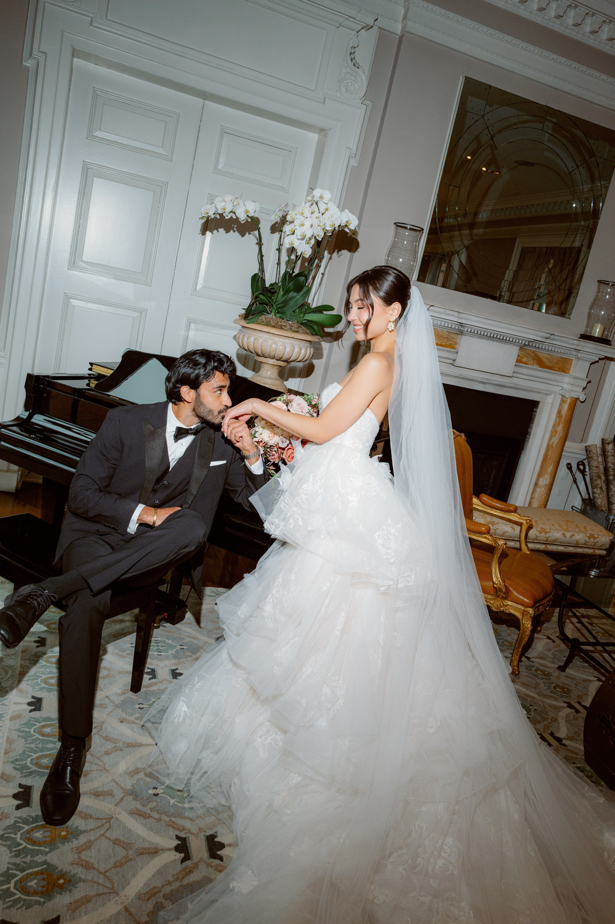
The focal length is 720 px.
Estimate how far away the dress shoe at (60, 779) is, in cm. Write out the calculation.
Edges: (80, 738), (50, 825)
Actual span parallel to the image plane ≈ 26.8 cm
Apparent span = √((80 - 50)² + (825 - 738)²) = 92 px
Distance = focal length × actual span / apparent span = 720 × 26.8 / 92 = 209.7 cm
